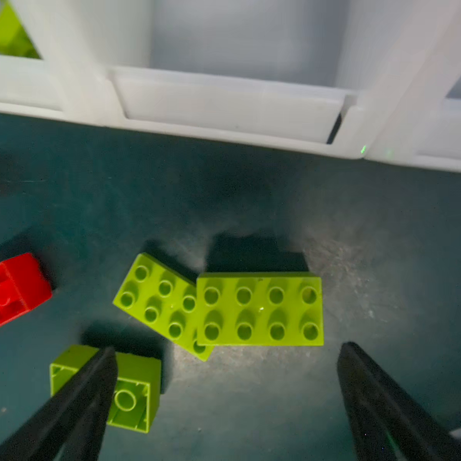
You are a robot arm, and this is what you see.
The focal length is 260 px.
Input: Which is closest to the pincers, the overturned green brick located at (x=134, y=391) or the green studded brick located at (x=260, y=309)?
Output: the green studded brick
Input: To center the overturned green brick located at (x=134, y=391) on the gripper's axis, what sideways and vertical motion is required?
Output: 4.8 cm left / 7.1 cm down
